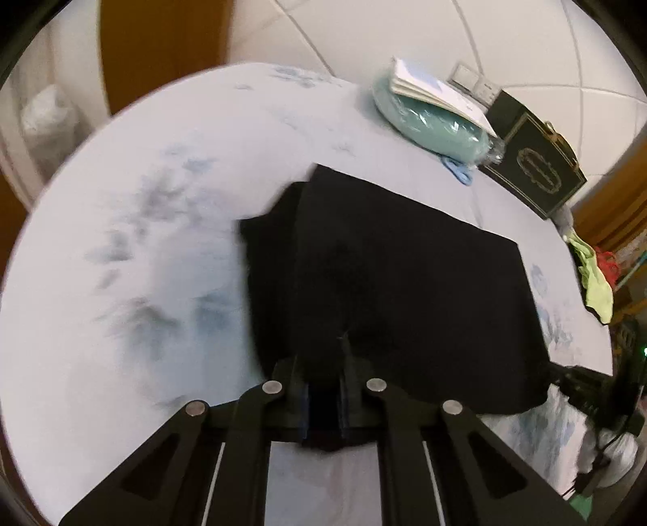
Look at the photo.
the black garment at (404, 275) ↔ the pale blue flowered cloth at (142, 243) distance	9.2 in
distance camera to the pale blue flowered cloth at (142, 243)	6.9 in
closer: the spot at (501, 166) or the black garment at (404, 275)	the black garment at (404, 275)
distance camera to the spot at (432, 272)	8.7 in
